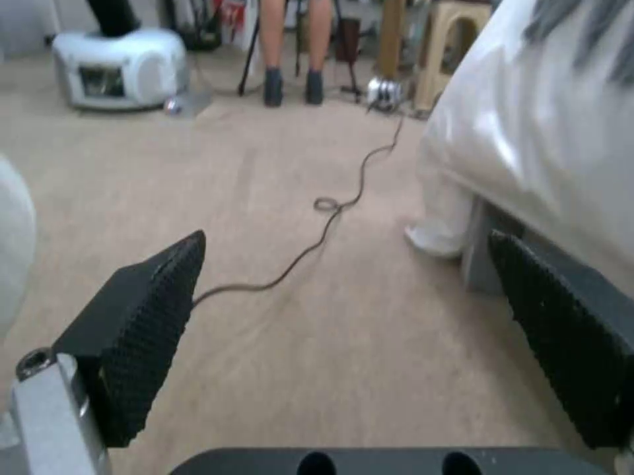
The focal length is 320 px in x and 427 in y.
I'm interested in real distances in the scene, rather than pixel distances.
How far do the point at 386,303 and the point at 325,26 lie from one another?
4.441 ft

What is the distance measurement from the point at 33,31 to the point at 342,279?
8.963 ft

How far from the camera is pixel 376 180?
45.99 inches

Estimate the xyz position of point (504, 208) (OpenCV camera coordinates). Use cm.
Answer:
(35.6, -3.4, 61.4)

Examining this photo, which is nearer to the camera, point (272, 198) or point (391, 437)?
point (391, 437)

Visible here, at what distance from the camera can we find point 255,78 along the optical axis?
2.169m

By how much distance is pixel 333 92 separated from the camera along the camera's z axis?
80.69 inches

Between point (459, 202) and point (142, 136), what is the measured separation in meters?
1.220

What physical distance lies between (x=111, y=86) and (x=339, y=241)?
49.16 inches

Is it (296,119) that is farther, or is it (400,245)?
(296,119)

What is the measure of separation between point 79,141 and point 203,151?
0.479m

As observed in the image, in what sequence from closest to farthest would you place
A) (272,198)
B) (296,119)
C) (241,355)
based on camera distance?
(241,355) → (272,198) → (296,119)

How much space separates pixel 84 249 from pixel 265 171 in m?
0.574

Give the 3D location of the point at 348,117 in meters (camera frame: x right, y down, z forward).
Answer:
(0.163, -0.449, 1.688)

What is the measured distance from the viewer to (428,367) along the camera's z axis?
59.1cm

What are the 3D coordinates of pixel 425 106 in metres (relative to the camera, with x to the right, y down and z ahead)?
(0.626, -0.546, 1.867)

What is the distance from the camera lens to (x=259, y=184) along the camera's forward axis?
110.1 cm

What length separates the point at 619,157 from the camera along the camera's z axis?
1.295 feet

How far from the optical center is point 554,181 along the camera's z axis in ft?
1.602

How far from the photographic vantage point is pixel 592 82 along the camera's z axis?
429 millimetres

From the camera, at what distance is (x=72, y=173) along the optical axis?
1.067 meters

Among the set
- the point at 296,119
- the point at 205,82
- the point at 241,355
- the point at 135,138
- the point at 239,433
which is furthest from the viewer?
the point at 205,82

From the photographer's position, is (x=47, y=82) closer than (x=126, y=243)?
No
